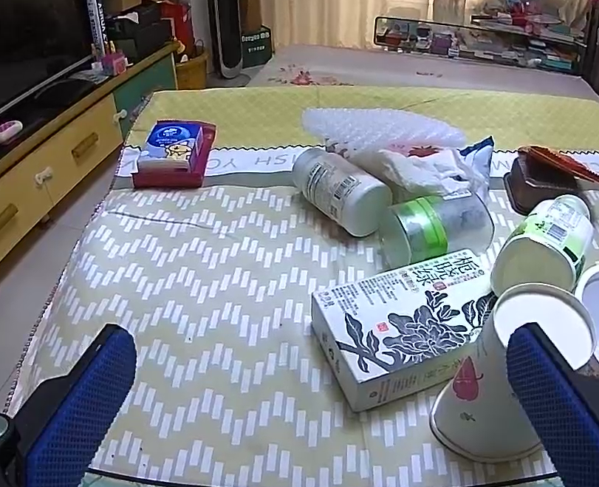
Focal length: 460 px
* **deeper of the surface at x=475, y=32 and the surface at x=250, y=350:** the surface at x=475, y=32
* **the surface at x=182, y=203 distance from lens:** 0.4 m
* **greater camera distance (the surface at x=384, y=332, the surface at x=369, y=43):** the surface at x=369, y=43
